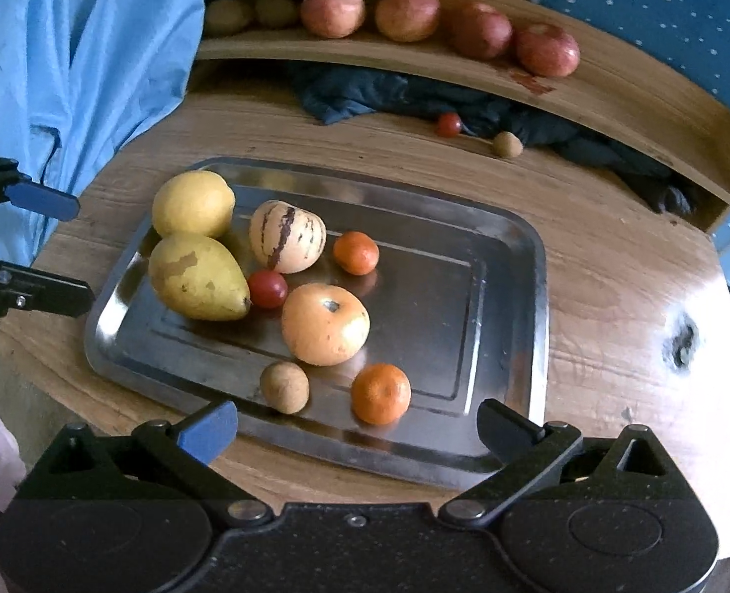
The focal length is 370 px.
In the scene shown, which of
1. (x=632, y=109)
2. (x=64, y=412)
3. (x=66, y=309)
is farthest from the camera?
(x=632, y=109)

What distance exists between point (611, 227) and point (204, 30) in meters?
0.476

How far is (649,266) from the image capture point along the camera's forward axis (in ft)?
0.880

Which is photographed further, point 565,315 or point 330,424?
point 565,315

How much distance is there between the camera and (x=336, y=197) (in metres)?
0.282

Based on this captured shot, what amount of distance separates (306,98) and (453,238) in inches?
8.43

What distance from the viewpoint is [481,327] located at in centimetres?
23.3

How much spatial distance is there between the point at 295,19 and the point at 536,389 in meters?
0.416

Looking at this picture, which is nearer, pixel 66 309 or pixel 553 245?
pixel 66 309

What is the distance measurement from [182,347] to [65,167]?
0.227 m

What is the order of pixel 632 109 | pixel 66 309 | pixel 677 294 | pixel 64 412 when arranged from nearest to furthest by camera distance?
pixel 66 309, pixel 64 412, pixel 677 294, pixel 632 109

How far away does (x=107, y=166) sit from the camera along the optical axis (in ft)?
1.019

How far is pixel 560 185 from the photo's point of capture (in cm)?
31.1

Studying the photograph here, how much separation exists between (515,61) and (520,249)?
0.706 feet

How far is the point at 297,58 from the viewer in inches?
12.28

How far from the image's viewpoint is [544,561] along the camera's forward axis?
0.127ft

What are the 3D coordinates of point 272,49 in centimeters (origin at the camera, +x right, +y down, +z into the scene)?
(-9.1, -25.0, 30.9)

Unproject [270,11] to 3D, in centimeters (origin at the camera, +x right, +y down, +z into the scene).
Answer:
(-10.0, -31.2, 30.9)

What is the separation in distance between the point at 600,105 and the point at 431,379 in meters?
0.324

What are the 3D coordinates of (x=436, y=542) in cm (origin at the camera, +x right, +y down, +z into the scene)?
(1.1, 3.7, 4.7)

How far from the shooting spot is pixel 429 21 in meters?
0.283

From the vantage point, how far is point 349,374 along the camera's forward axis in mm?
215

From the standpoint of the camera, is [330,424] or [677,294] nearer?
[330,424]
